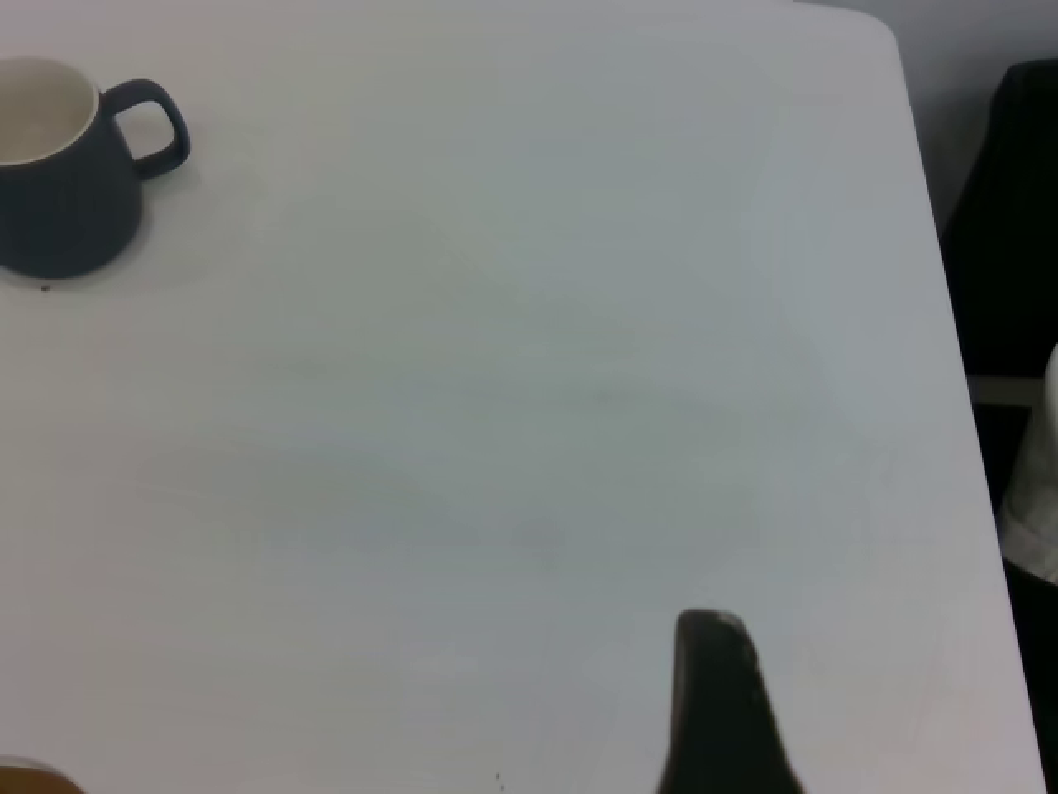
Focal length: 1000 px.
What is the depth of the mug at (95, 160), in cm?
52.7
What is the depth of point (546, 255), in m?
0.58
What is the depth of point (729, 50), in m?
0.68
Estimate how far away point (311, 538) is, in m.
0.48
